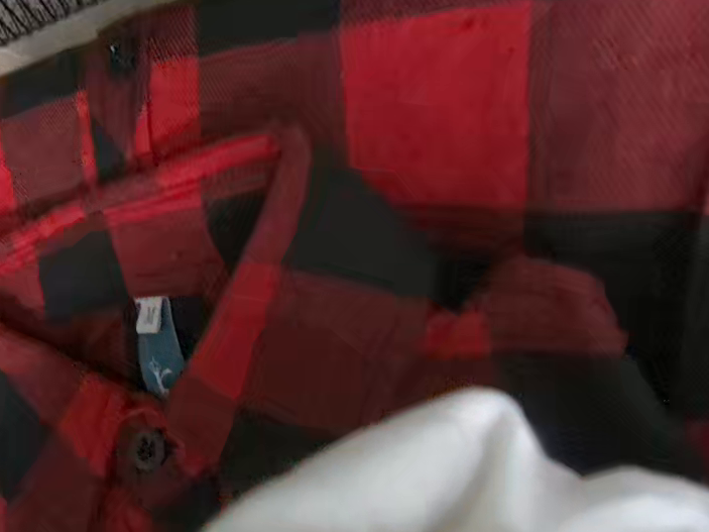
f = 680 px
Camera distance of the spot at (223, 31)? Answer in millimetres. about 178 millimetres
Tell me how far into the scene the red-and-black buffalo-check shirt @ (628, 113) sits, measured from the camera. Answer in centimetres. about 15.8 centimetres
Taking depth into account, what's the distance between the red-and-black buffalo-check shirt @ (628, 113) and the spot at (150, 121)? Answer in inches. about 4.6 inches
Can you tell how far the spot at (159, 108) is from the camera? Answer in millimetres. about 185 millimetres
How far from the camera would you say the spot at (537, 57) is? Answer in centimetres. about 16.1 centimetres
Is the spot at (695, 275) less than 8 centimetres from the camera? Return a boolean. false
